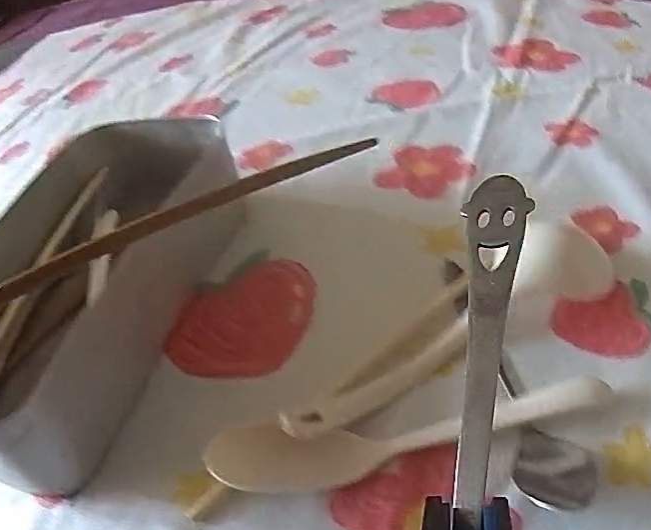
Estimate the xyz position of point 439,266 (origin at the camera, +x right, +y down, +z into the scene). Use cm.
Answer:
(5.5, 0.1, 29.3)

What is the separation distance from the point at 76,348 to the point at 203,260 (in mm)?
101

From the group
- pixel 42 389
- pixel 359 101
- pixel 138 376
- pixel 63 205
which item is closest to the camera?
pixel 42 389

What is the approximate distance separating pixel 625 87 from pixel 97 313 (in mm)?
375

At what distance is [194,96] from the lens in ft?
1.648

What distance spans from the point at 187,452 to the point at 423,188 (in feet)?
0.627

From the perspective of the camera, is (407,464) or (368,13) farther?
(368,13)

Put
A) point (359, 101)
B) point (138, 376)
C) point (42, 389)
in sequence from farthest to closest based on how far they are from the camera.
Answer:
point (359, 101) > point (138, 376) > point (42, 389)

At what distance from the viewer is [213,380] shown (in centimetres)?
27.1

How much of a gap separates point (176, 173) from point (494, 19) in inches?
12.88

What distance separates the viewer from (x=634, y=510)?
0.184 meters

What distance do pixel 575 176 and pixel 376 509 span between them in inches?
8.70

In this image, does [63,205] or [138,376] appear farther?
[63,205]

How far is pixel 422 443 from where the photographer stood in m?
0.222

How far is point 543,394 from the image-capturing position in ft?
0.718

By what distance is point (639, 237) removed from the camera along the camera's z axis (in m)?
0.283

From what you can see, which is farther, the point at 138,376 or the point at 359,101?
the point at 359,101

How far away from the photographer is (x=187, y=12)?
0.706 metres

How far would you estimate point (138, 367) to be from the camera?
0.896ft

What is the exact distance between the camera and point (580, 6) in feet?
1.738

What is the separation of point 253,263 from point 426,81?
0.210 metres

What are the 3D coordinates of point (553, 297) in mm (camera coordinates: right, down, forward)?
(103, 13, 265)

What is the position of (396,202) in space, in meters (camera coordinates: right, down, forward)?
(0.038, -0.034, 0.337)
